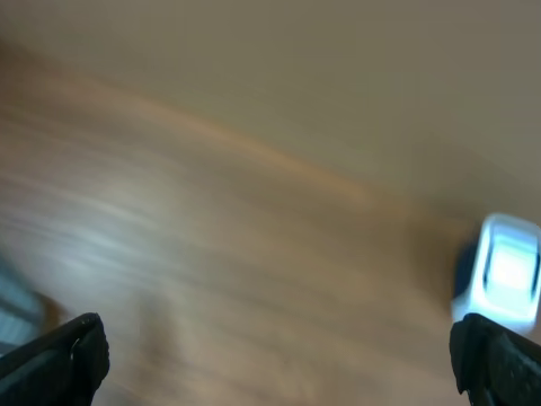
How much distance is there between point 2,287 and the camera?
43.7 cm

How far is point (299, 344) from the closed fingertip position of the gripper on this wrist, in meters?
0.380

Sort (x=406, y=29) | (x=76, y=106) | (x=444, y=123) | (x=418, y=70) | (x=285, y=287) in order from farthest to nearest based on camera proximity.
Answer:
(x=76, y=106) > (x=285, y=287) > (x=444, y=123) > (x=418, y=70) > (x=406, y=29)

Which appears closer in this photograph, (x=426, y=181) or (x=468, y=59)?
(x=468, y=59)

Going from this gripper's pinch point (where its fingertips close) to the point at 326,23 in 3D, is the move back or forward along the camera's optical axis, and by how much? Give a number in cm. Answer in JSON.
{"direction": "forward", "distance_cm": 28.0}

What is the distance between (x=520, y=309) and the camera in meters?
0.437

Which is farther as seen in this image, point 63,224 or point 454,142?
point 63,224

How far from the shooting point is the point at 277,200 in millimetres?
537

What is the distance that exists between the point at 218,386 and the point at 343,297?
0.188 metres

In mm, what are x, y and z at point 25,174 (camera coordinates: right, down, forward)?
(-335, -39, 510)

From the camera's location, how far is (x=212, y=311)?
454 millimetres

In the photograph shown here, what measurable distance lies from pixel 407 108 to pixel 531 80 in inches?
4.92

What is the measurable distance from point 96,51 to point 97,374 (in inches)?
22.26

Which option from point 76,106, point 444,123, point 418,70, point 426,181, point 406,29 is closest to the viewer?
point 406,29

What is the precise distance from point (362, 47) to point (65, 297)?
0.443 m

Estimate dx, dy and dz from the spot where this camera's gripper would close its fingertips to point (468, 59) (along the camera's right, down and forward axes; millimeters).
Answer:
(192, -175, 255)

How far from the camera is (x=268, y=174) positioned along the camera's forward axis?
1.824ft

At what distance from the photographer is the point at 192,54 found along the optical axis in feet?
1.582

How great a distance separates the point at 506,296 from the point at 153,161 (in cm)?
50.7

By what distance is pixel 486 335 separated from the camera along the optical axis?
0.082 m

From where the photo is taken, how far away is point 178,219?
506 mm

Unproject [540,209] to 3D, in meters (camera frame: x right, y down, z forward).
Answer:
(0.372, 0.009, 0.485)

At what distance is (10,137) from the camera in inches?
21.03

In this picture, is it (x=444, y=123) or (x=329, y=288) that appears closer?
(x=444, y=123)

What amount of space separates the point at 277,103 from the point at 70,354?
1.493ft

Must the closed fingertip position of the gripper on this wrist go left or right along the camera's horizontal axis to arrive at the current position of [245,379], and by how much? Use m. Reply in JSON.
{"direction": "left", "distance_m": 0.032}

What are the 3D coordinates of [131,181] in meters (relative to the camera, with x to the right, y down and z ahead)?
(-0.196, -0.031, 0.525)
